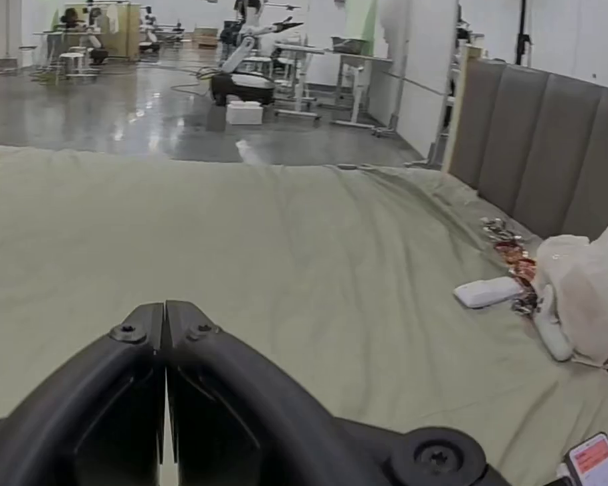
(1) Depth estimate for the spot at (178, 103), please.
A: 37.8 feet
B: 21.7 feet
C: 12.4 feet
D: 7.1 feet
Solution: C
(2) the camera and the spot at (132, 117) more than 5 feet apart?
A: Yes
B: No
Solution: A
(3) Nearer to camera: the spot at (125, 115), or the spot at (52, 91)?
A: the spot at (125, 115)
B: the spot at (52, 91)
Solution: A
